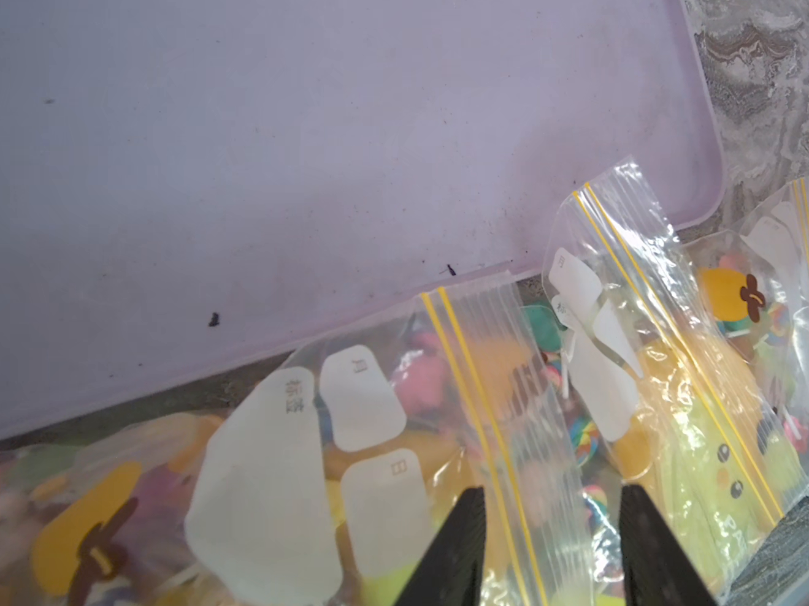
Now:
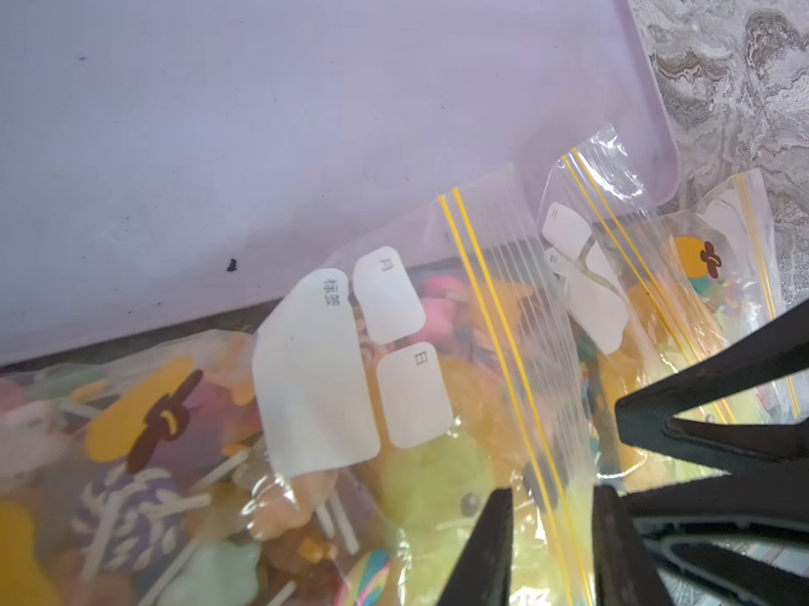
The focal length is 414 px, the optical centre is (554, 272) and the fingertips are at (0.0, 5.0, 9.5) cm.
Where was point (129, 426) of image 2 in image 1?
[66, 557]
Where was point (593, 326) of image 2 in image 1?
[595, 409]
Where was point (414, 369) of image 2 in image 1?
[390, 482]
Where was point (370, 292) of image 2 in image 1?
[339, 394]
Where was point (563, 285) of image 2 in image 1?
[571, 338]
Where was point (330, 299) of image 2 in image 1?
[293, 404]
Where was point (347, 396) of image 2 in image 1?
[299, 525]
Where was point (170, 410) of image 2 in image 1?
[99, 547]
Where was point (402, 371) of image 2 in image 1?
[374, 486]
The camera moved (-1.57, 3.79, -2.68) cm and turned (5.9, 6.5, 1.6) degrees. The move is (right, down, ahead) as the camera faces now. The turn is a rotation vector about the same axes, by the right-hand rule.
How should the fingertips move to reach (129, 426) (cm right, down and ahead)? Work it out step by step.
Match in image 1: (66, 557)
Lens distortion: small
Without the rotation = (66, 557) rotated by (-5.9, -6.5, -1.6) degrees = (-111, 702)
Parallax in y = 702 - 426 = 276 px
Pixels from centre = 702 - 272 = 430 px
Depth = (focal length * move down - pixels from centre * move ahead) / parallax = (414 * 3.79 - 430 * (-2.68)) / 276 = (1569.06 - (-1152.4)) / 276 = 2721.46 / 276 = 9.9 cm
Right of the camera: about -10.2 cm
Down from the camera: about 3.5 cm
Offset = (right, down, depth) - fingertips = (-10.2, 3.5, 9.9) - (0.0, 5.0, 9.5) = (-10.2, -1.5, 0.4) cm
Is that point where the fingertips would close? no
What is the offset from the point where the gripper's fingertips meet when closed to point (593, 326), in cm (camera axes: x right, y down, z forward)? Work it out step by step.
Match in image 1: (595, 409)
Lens distortion: small
Without the rotation = (595, 409) rotated by (-5.9, -6.5, -1.6) degrees = (553, 457)
Parallax in y = 457 - 326 = 131 px
Pixels from centre = 457 - 272 = 185 px
Depth = (focal length * move down - pixels from centre * move ahead) / parallax = (414 * 3.79 - 185 * (-2.68)) / 131 = (1569.06 - (-495.8)) / 131 = 2064.86 / 131 = 15.8 cm
Right of the camera = (x - centre x) * depth / focal length = (593 - 554) * 15.8 / 414 = 1.5 cm
Down from the camera = (y - centre y) * depth / focal length = (326 - 272) * 15.8 / 414 = 2.1 cm
Offset = (right, down, depth) - fingertips = (1.5, 2.1, 15.8) - (0.0, 5.0, 9.5) = (1.5, -2.9, 6.3) cm
Is that point where the fingertips would close? no
